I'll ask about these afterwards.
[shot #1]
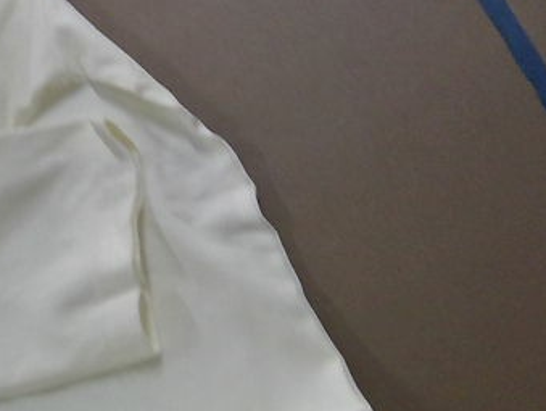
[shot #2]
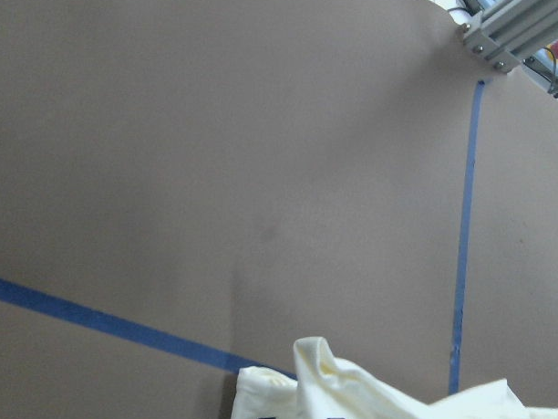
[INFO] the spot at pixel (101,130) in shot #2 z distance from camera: 19.9 cm.
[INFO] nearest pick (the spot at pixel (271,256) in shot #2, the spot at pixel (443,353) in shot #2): The spot at pixel (271,256) in shot #2.
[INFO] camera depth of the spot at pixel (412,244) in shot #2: 28.0 cm.
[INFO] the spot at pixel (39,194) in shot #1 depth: 34.7 cm.
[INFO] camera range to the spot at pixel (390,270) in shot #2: 26.7 cm.
